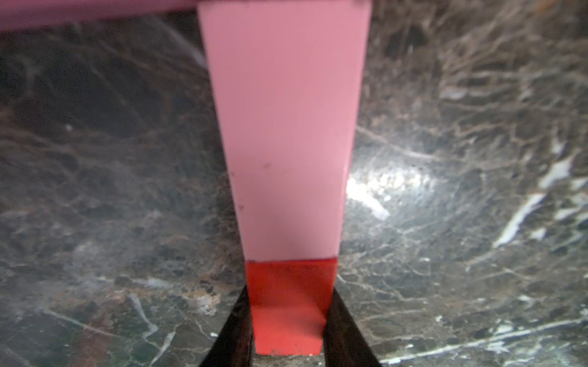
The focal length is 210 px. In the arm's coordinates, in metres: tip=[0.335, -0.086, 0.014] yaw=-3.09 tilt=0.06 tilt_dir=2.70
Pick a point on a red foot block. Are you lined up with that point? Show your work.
Red foot block: at (291, 287)
Where the gripper would land: (289, 294)
Gap right in the picture ≈ 0.000 m
Gap up in the picture ≈ 0.026 m
Picture right, in the arm's axes = (cos(yaw), sin(yaw)) = (cos(-3.09), sin(-3.09)) = (-0.999, -0.052)
Picture up, in the arm's axes = (-sin(yaw), cos(yaw)) = (0.052, -0.999)
Move = gap right × picture right + gap up × picture up = 0.000 × (-0.999, -0.052) + 0.026 × (0.052, -0.999) = (0.001, -0.026) m
Goal = tip + move = (0.335, -0.086) + (0.001, -0.026) = (0.336, -0.112) m
Length of the move = √(0.001² + (-0.026)²) = 0.026 m
Lined up (within 0.02 m)? 0.026 ≥ 0.02, so no
